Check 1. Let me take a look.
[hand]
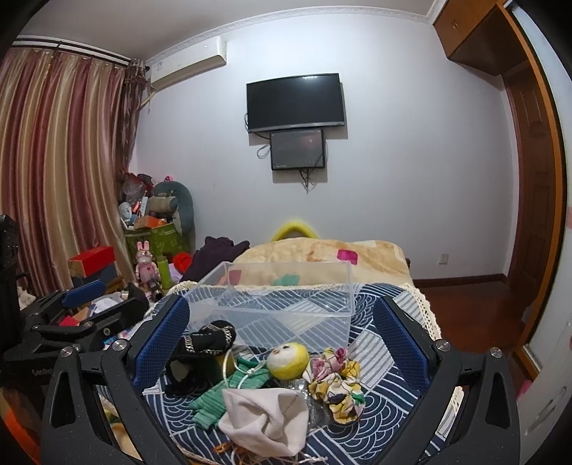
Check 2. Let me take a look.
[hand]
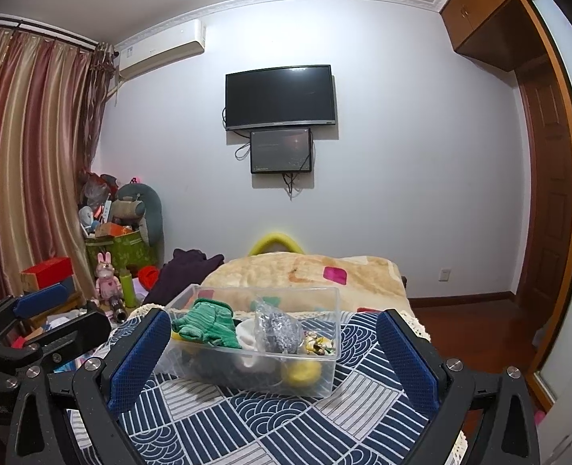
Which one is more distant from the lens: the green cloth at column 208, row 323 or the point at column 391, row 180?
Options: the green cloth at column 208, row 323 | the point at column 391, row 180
the point at column 391, row 180
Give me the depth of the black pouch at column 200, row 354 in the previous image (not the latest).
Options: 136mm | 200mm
200mm
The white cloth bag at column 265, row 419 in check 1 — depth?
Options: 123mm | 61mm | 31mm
123mm
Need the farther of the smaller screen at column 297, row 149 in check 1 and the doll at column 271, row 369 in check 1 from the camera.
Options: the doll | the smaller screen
the smaller screen
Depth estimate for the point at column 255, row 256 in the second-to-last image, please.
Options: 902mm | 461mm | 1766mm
902mm
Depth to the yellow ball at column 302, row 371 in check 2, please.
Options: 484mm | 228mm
228mm
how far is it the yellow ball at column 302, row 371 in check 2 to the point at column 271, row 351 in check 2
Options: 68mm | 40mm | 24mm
40mm
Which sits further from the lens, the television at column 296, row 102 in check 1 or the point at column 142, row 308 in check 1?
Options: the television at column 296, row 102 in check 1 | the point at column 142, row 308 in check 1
the television at column 296, row 102 in check 1
